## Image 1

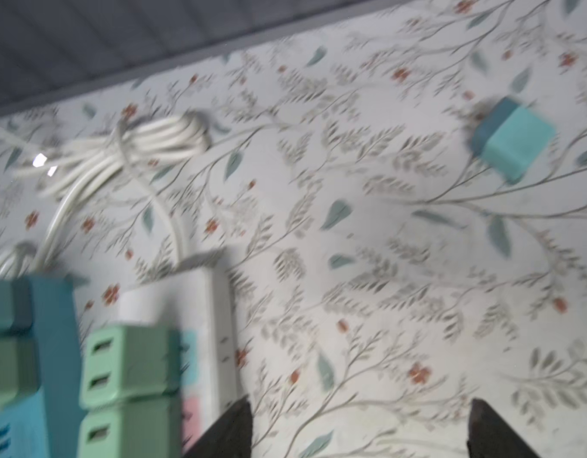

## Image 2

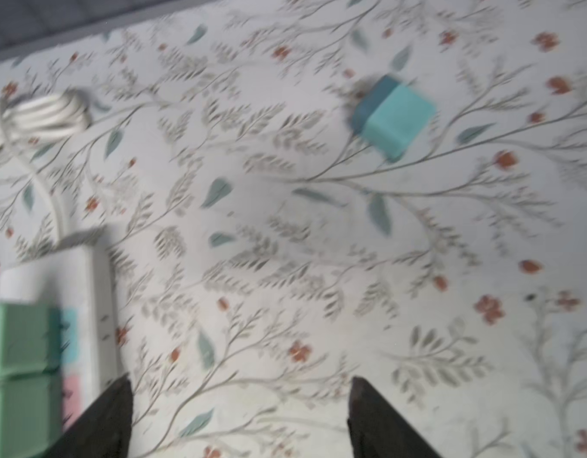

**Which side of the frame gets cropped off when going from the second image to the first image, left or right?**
Right

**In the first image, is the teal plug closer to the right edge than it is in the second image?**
Yes

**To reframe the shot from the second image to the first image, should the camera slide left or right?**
Left

